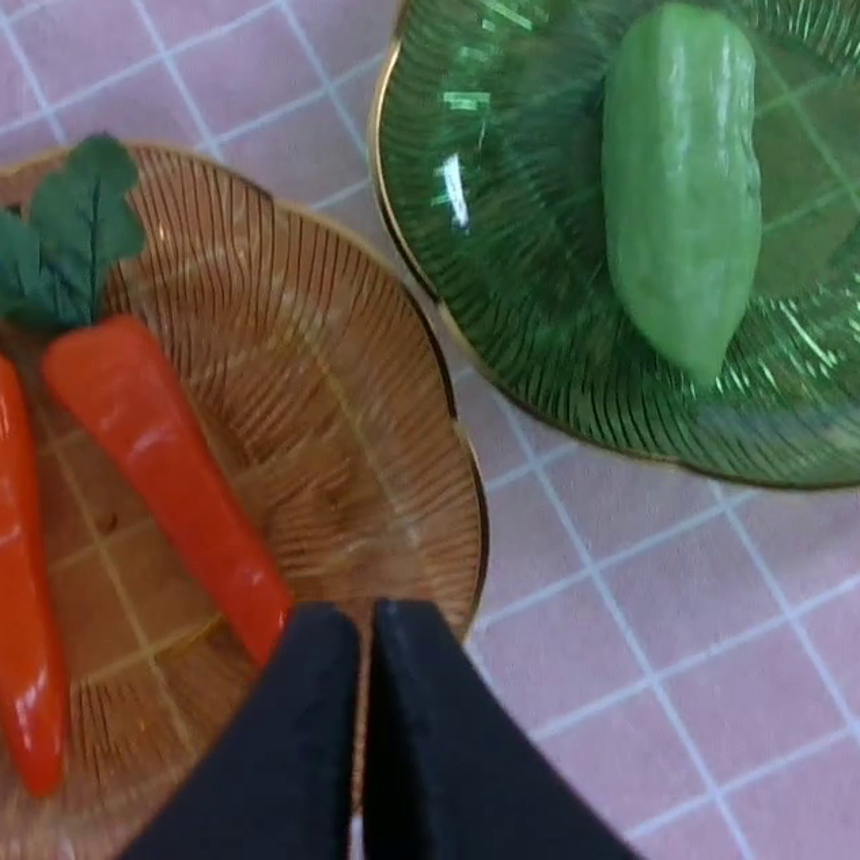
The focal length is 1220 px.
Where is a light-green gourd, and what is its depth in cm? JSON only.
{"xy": [677, 103], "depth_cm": 38.7}
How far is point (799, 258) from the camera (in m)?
0.423
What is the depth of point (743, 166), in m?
0.387
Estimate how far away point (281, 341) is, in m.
0.419
